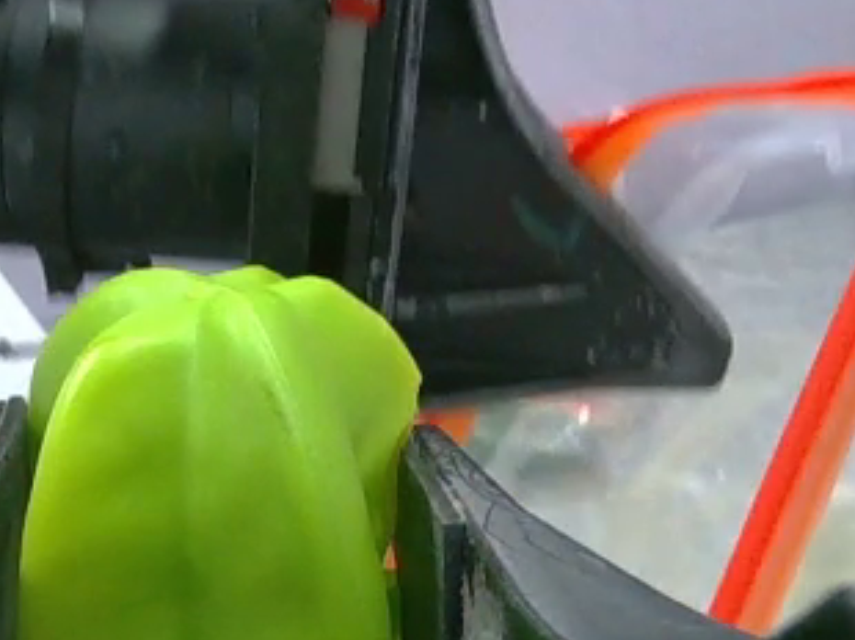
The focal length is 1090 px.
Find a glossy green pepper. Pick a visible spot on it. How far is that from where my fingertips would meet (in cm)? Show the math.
Where the fingertips would meet: at (251, 429), depth ≈ 14.9 cm
Glossy green pepper: at (213, 619), depth ≈ 11.2 cm
Ahead = object depth − fingertip depth = 11.2 − 14.9 = -3.7 cm
Right of the fingertips ≈ -0.3 cm
Down from the fingertips ≈ 1.5 cm
Straight-line distance = √(ahead² + right² + down²) = √((-3.7)² + (-0.3)² + 1.5²) = 4.0 cm
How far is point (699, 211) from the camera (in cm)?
68.2
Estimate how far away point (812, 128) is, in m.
0.656
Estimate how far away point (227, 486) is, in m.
0.112
